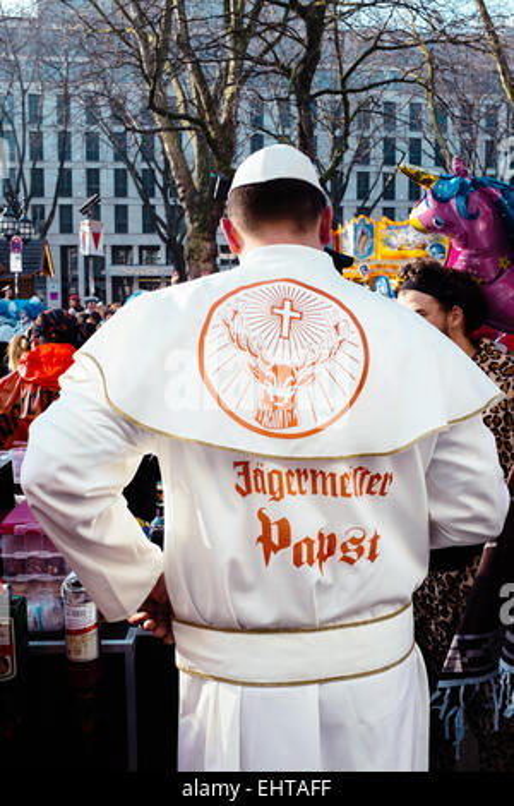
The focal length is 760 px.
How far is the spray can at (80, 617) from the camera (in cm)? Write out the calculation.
Endpoints: (73, 572), (78, 662)
Real size: about 29.1 cm
Size in pixels = sqrt((78 - 73)^2 + (662 - 572)^2) = 90 px
Depth = focal length * real size / size in pixels = 760 * 29.1 / 90 = 245.7 cm
